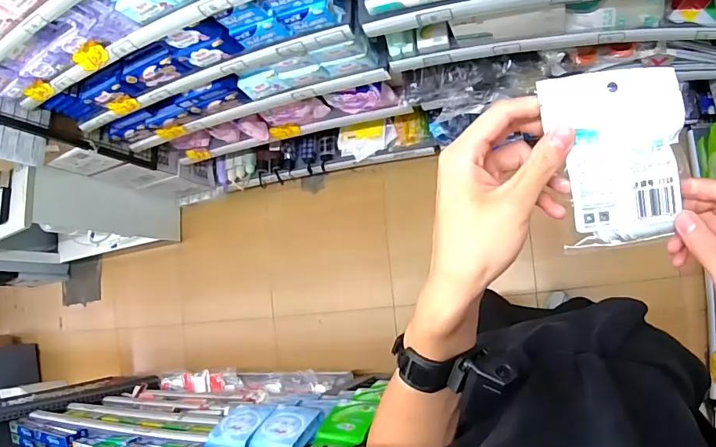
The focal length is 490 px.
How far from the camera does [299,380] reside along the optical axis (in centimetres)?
159.9

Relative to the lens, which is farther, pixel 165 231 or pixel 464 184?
pixel 165 231

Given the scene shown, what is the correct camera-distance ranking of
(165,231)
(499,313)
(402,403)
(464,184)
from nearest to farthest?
(464,184), (402,403), (499,313), (165,231)

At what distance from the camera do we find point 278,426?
0.776m

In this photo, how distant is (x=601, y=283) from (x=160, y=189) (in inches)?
67.92

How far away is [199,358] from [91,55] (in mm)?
1326

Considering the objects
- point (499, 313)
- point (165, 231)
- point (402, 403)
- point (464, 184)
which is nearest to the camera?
point (464, 184)

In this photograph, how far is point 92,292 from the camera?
2243 mm

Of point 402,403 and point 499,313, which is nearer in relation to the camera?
point 402,403

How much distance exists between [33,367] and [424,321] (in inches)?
112.28

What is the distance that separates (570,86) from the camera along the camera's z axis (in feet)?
0.933

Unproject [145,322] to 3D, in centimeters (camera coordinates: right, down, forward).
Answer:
(-100.1, 42.7, 206.8)

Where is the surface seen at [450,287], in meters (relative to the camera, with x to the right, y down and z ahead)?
(0.061, 0.042, 0.314)

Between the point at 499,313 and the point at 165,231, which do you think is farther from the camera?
the point at 165,231

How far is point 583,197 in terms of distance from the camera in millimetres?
299

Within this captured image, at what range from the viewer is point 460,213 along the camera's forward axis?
0.306 meters

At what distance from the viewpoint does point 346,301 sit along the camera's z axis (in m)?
1.728

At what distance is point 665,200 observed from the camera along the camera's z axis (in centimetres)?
27.5

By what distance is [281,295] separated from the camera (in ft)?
6.107

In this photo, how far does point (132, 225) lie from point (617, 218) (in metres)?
1.970

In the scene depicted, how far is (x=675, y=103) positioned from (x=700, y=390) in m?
0.428

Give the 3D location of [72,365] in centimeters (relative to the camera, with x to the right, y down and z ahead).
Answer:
(-163.0, 72.8, 228.9)

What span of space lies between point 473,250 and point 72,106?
1257 millimetres
